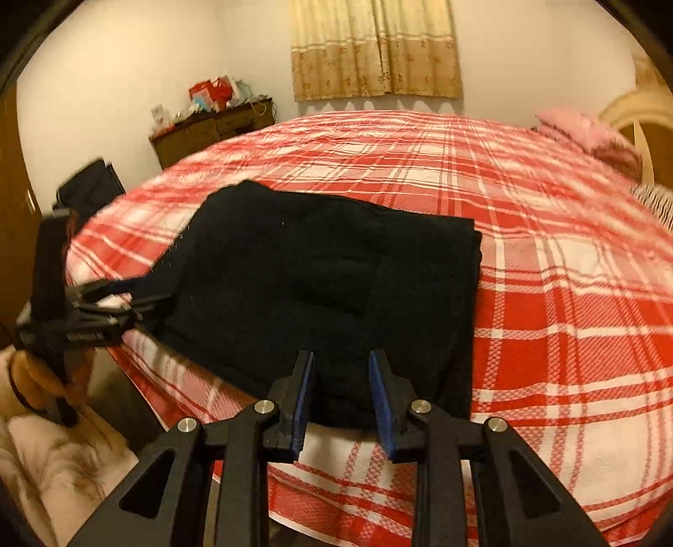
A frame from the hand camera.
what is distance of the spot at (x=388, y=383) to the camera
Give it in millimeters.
88 mm

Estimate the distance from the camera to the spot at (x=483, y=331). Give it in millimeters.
141 mm

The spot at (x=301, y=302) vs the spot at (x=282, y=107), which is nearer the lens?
The spot at (x=301, y=302)

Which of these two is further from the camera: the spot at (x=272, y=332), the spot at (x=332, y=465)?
The spot at (x=272, y=332)

